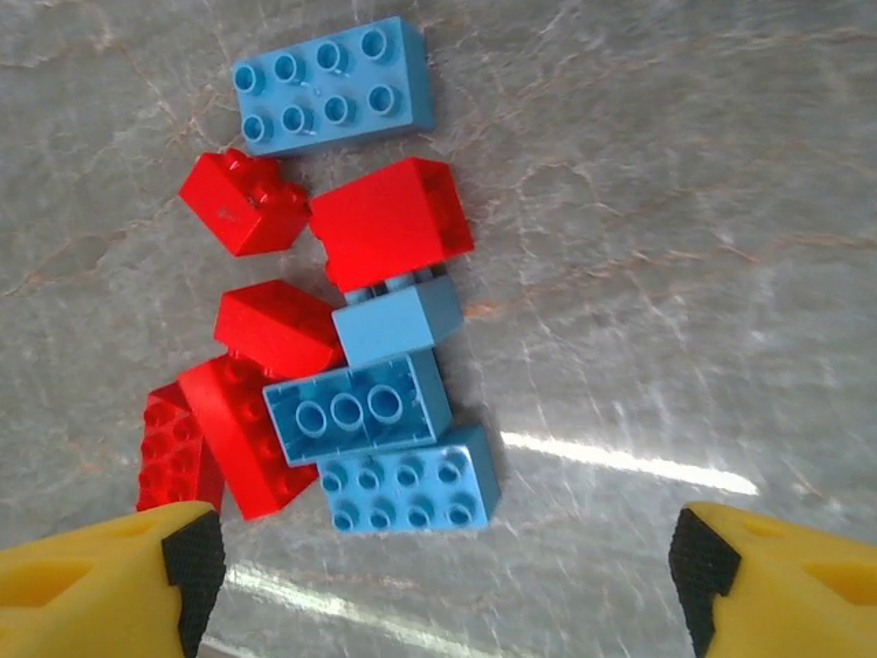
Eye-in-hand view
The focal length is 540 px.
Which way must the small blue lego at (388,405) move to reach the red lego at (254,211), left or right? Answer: Left
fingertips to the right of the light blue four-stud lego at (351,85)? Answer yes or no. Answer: Yes
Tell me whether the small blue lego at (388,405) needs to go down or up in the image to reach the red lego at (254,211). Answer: Up
